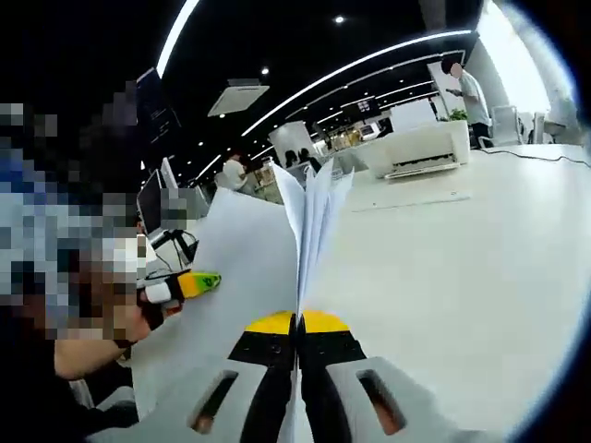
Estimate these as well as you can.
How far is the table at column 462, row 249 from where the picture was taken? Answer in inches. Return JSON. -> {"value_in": 6.8}
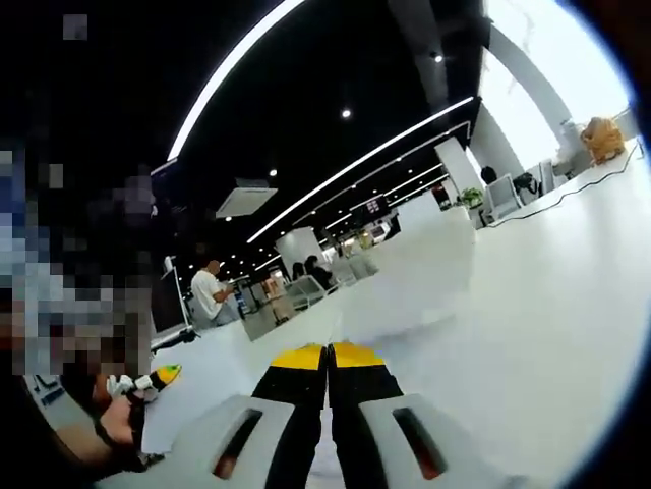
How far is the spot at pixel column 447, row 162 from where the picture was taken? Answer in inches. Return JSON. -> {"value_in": 177.9}
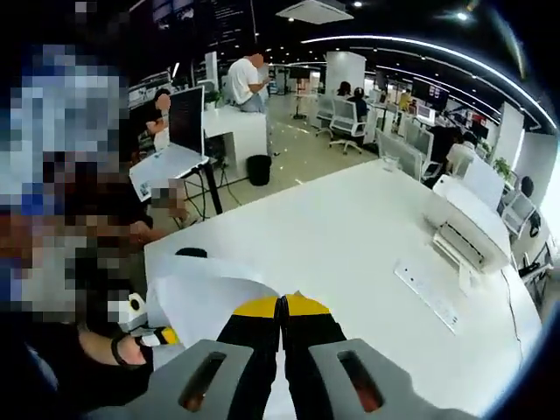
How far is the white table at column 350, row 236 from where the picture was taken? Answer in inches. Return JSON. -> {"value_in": 19.5}
